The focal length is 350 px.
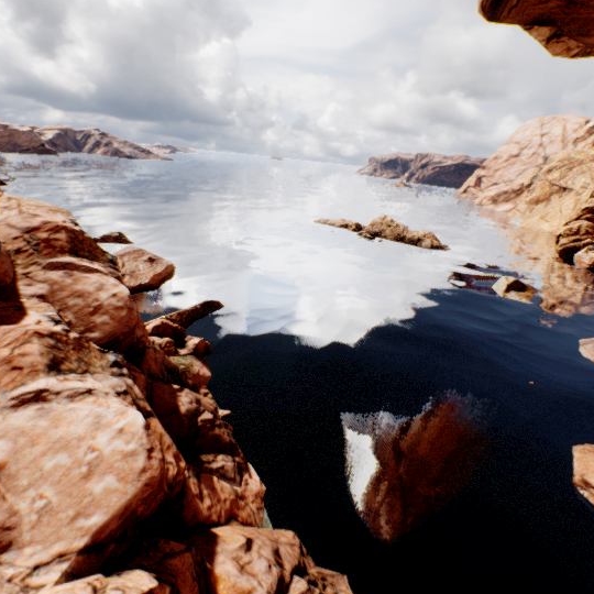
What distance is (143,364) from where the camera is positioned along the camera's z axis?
1077cm

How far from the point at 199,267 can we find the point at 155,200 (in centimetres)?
3152

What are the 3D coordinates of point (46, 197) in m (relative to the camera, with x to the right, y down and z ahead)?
(-33.64, -13.47, 45.43)

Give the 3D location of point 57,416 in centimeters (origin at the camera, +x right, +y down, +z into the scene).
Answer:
(-362, 179, 533)

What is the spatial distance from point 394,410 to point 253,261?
18.5 m

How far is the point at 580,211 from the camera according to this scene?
131 ft

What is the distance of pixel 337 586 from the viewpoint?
8011 mm

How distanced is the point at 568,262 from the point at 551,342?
26.0 m

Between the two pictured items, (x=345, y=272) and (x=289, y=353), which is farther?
(x=345, y=272)

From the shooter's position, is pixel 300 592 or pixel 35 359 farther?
pixel 300 592

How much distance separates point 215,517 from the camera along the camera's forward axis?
7860mm

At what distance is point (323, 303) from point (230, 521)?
609 inches

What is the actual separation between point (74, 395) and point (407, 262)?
32.2 metres

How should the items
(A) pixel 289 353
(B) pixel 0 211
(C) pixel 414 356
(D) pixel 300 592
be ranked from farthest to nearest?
(C) pixel 414 356
(A) pixel 289 353
(B) pixel 0 211
(D) pixel 300 592

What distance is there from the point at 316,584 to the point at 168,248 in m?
27.2

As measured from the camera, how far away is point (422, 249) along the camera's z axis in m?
40.0

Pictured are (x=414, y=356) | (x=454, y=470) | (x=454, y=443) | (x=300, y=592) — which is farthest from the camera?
(x=414, y=356)

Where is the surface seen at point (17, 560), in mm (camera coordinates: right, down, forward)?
(-3256, 3041, 4192)

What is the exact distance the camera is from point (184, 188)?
224ft

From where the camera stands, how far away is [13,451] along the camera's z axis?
4905 millimetres

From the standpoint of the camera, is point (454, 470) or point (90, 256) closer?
point (90, 256)

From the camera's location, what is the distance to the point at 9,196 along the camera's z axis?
9.38 meters

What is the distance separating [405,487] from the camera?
35.2 ft
